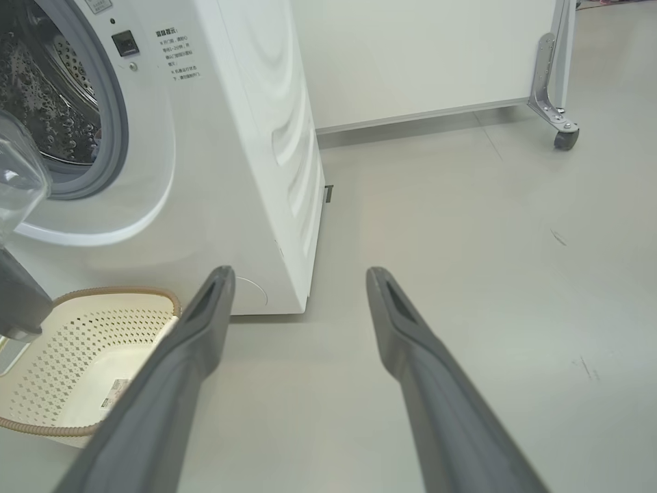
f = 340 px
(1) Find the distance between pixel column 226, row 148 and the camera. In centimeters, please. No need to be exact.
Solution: ~38 cm
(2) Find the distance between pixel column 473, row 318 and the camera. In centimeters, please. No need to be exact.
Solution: ~57 cm
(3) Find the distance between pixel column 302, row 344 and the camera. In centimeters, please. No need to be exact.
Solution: ~57 cm
